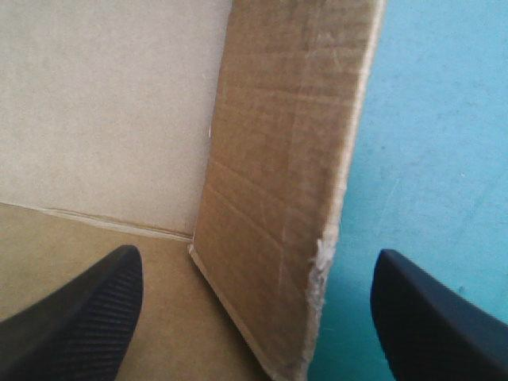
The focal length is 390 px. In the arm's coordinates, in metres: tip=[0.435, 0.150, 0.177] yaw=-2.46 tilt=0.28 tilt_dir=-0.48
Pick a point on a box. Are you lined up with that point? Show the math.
Box: at (108, 82)
Where the gripper would land: (275, 213)
Error right in the image ~ -0.092 m
Error up in the image ~ 0.069 m
Image right, in the arm's axes = (cos(yaw), sin(yaw)) = (cos(-2.46), sin(-2.46)) = (-0.777, -0.630)
Image up, in the arm's axes = (-sin(yaw), cos(yaw)) = (0.630, -0.777)
Move = error right * image right + error up * image up = -0.092 * (-0.777, -0.630) + 0.069 * (0.630, -0.777) = (0.115, 0.004) m
Goal = tip + move = (0.435, 0.150) + (0.115, 0.004) = (0.550, 0.154) m
Distance to move = sqrt(0.115**2 + 0.004**2) = 0.115 m
Lined up (within 0.02 m)? 0.115 >= 0.02, so no
